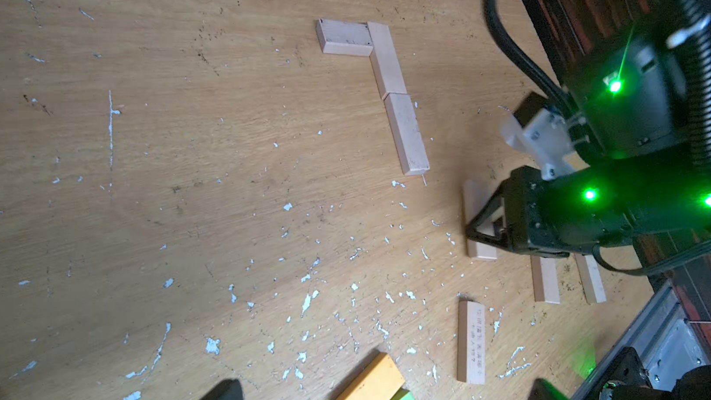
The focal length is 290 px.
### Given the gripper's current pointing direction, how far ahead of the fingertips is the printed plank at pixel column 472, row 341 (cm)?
15.8 centimetres more.

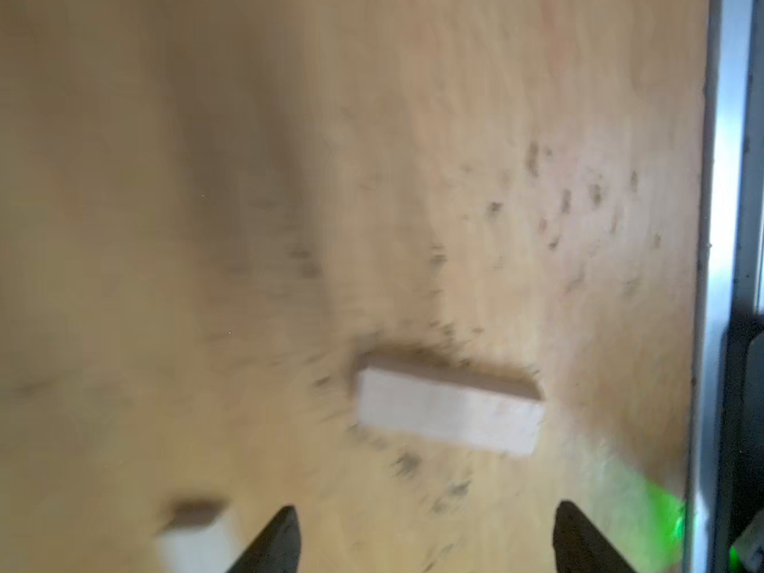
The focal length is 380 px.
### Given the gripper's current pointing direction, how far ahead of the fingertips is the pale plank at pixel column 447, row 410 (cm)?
5.6 centimetres more.

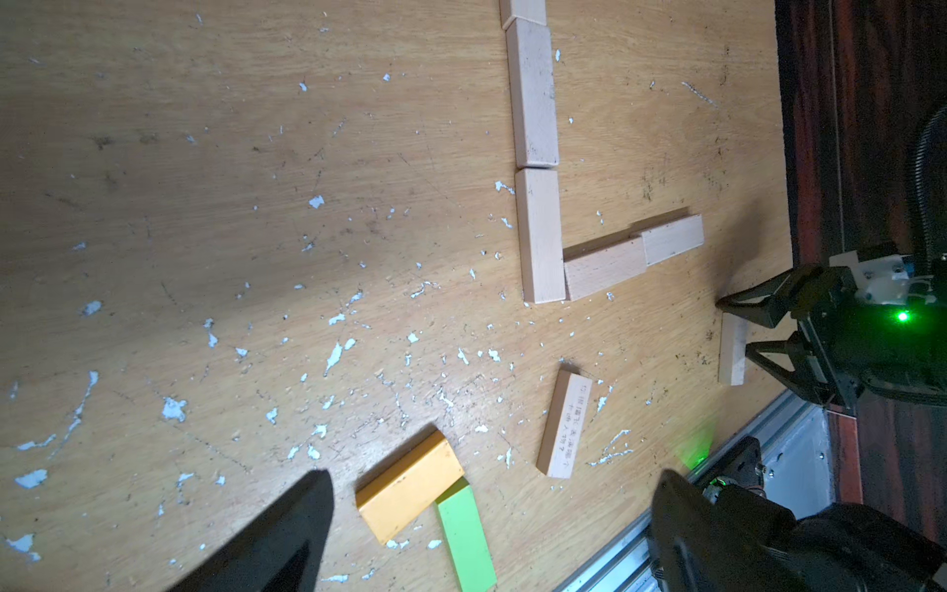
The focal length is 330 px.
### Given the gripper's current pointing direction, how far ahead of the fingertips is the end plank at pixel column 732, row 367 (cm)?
23.5 centimetres more.

